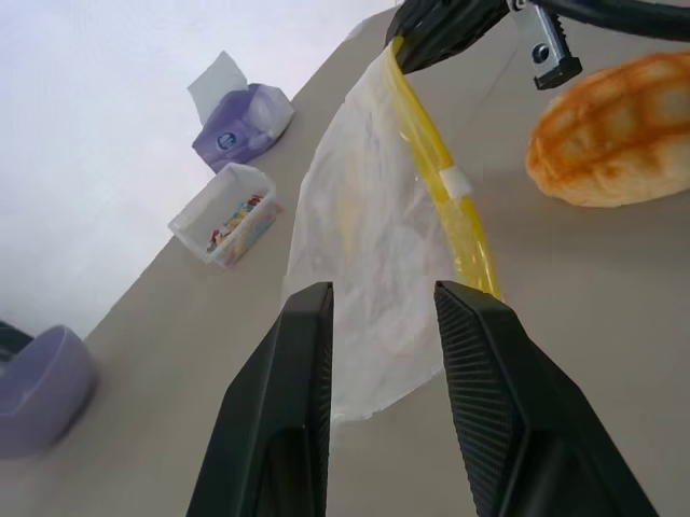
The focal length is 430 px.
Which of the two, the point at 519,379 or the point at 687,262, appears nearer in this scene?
the point at 519,379

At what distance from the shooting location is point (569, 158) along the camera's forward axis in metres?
0.211

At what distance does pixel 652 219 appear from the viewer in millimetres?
187

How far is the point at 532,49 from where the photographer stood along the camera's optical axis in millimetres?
162

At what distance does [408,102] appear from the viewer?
14.6 centimetres

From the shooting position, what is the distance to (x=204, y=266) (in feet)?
1.492

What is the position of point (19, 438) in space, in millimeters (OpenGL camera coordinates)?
(-282, -156, -364)

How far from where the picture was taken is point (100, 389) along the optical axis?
409mm

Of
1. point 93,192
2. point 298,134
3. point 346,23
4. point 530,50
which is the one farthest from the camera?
point 346,23

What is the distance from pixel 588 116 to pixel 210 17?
28.21 inches

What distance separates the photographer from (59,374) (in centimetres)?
38.7

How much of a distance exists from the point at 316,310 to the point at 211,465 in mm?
32

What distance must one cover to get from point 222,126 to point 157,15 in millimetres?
278

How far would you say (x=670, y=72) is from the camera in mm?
191

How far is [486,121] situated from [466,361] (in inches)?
10.92

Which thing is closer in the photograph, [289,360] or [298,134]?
[289,360]

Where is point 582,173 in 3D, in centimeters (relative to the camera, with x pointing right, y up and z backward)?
(11.6, 4.2, -20.5)

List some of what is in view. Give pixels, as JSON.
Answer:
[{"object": "crinkled clear plastic bag", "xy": [371, 214]}]
